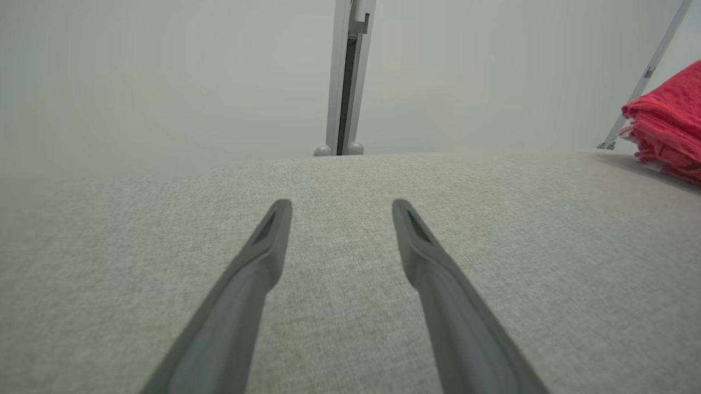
How far into the scene is the vertical metal post @ (x=346, y=76), counting from the camera?
~58.1 centimetres
Give me the range from the camera to the spot at (x=596, y=43).
~69.1 centimetres
depth check: the spot at (x=440, y=54) vs the spot at (x=614, y=231), which is farther
the spot at (x=440, y=54)
Determine the distance from the spot at (x=494, y=35) to the vertical metal post @ (x=346, y=76).
~36.1 centimetres
Find the real distance, not the image one, between the spot at (x=489, y=47) and the spot at (x=614, y=231).
~59.8 centimetres
From this vantage point, how far off is the spot at (x=486, y=197)?
~21.8 centimetres
